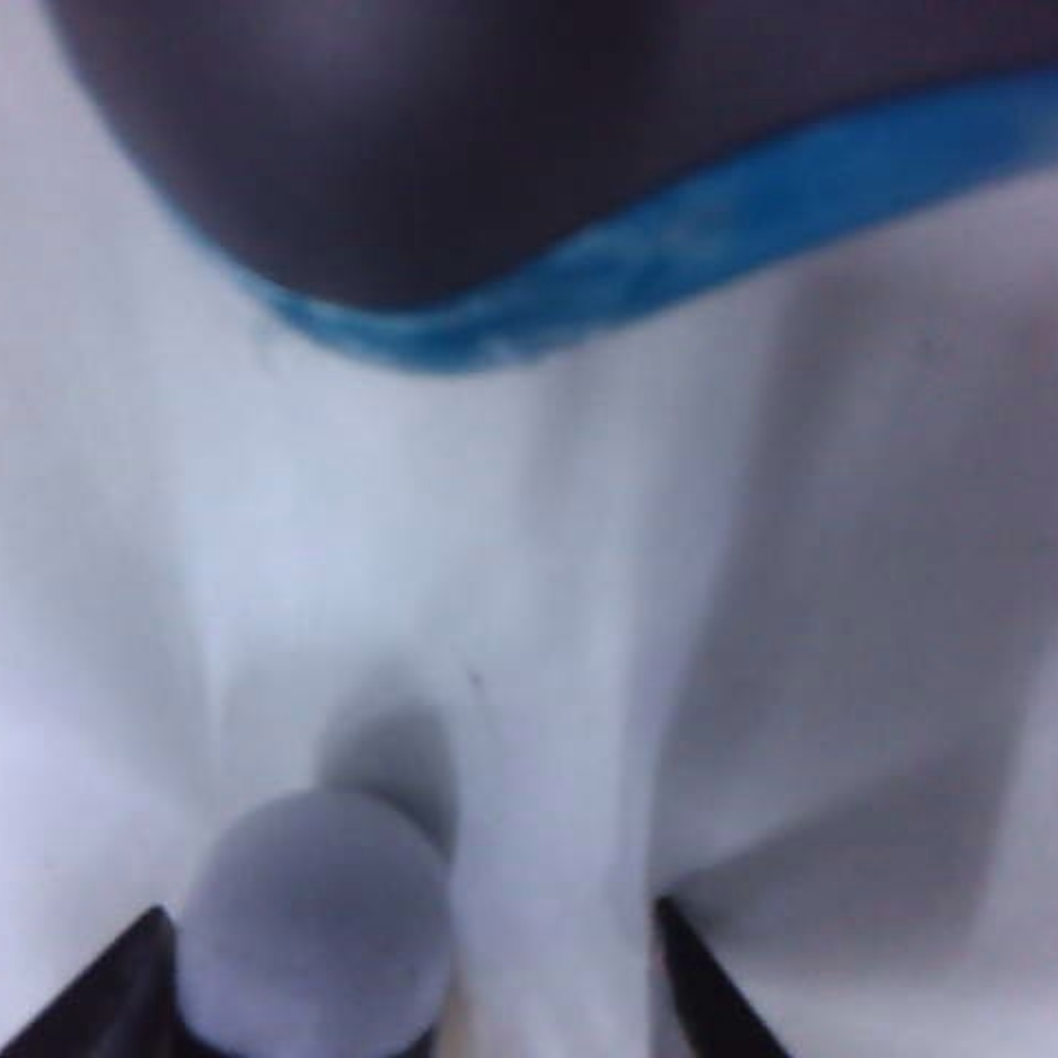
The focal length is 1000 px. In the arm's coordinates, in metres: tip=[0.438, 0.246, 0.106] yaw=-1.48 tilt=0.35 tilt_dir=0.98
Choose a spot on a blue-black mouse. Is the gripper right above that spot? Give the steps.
Blue-black mouse: at (461, 179)
Spot straight below the gripper: (421, 915)
Error right in the picture ~ 0.004 m
Error up in the picture ~ 0.067 m
Picture right, in the arm's axes = (cos(yaw), sin(yaw)) = (cos(-1.48), sin(-1.48)) = (0.091, -0.996)
Picture up, in the arm's axes = (-sin(yaw), cos(yaw)) = (0.996, 0.091)
Move = error right * picture right + error up * picture up = 0.004 * (0.091, -0.996) + 0.067 * (0.996, 0.091) = (0.067, 0.002) m
Target = tip + move = (0.438, 0.246) + (0.067, 0.002) = (0.505, 0.248) m
Length of the move = sqrt(0.067**2 + 0.002**2) = 0.067 m
Lined up (within 0.02 m)? 0.067 >= 0.02, so no
